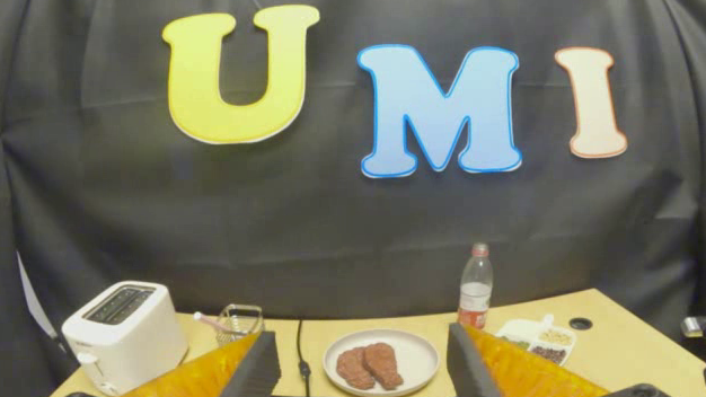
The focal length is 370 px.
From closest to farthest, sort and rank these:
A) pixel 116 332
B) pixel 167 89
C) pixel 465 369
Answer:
pixel 465 369 → pixel 116 332 → pixel 167 89

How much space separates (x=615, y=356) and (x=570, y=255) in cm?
34.8

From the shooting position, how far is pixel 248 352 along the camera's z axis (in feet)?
0.421

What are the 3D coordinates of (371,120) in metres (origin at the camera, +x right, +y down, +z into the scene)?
(0.039, -0.185, 0.733)

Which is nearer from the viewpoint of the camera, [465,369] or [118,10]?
[465,369]

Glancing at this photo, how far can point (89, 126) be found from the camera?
682 mm

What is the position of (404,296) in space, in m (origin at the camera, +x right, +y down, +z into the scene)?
(0.119, 0.261, 0.813)

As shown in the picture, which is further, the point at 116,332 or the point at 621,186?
the point at 621,186

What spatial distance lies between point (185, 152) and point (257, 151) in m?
0.165

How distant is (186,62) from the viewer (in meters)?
0.686

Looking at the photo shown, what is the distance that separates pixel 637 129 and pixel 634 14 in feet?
1.396

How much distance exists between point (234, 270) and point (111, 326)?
35.2cm

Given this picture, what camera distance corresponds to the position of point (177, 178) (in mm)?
728

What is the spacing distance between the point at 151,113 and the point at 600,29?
1.169m

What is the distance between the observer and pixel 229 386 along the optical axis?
10.1 centimetres

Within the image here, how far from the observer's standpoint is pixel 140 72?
67.8 centimetres

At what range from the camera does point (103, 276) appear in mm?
766

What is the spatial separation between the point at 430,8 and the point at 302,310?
33.59 inches

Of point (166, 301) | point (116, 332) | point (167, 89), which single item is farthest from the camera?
point (167, 89)

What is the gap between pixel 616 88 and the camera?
71.6 centimetres

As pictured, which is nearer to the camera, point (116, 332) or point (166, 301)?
point (116, 332)

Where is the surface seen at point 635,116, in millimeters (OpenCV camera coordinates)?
(759, -231, 722)

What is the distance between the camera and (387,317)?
819 mm
